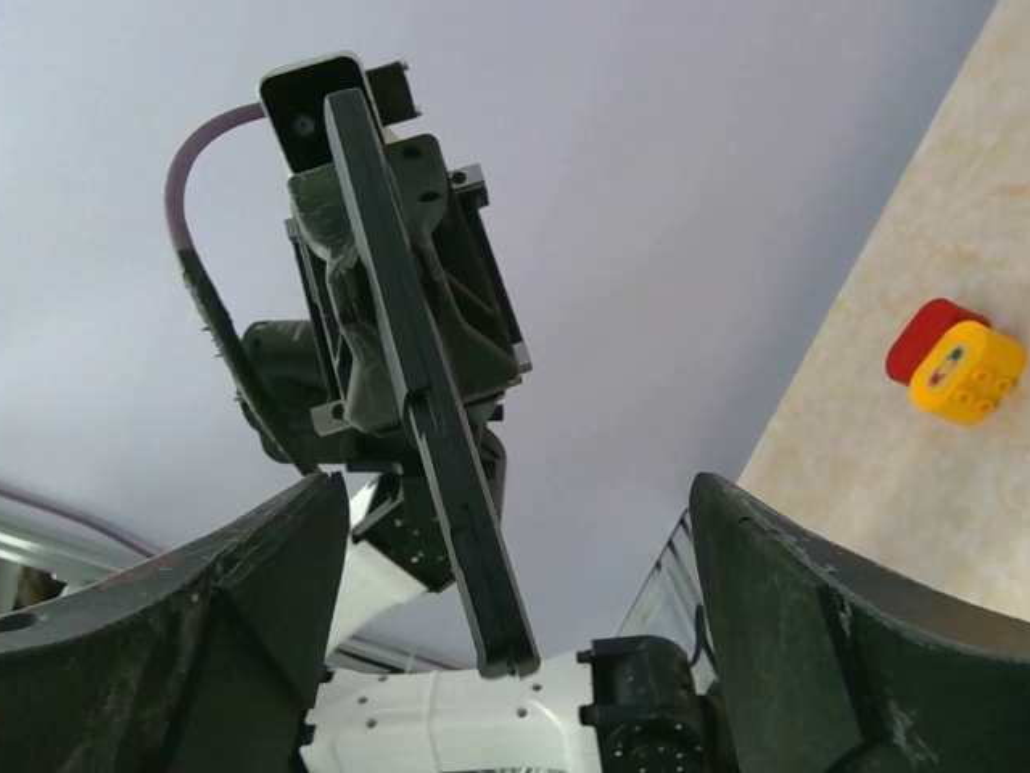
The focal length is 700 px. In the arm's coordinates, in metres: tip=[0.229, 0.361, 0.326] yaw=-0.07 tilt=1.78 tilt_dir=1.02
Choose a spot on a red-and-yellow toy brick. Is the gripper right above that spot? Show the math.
Red-and-yellow toy brick: pixel (971, 369)
Spot straight below the gripper: (514, 487)
Gap right in the picture ≈ 0.063 m
Gap up in the picture ≈ 0.259 m
Picture right, in the arm's axes = (cos(yaw), sin(yaw)) = (cos(-0.07), sin(-0.07)) = (0.998, -0.070)
Picture up, in the arm's axes = (-sin(yaw), cos(yaw)) = (0.070, 0.998)
Move = gap right × picture right + gap up × picture up = 0.063 × (0.998, -0.070) + 0.259 × (0.070, 0.998) = (0.081, 0.254) m
Target = tip + move = (0.229, 0.361) + (0.081, 0.254) = (0.310, 0.615) m
Distance to move = √(0.081² + 0.254²) = 0.267 m
Lined up (within 0.02 m)? 0.267 ≥ 0.02, so no
